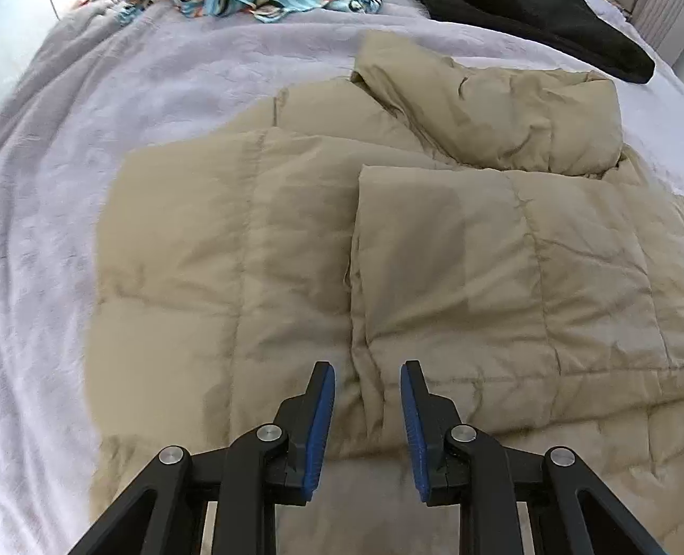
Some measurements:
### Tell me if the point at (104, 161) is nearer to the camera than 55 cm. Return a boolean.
true

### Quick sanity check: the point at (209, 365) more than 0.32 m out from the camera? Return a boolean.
false

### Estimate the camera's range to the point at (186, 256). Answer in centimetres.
15.2

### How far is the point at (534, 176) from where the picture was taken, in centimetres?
17.2

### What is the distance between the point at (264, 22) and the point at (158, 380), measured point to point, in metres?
0.385

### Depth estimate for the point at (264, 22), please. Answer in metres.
0.293

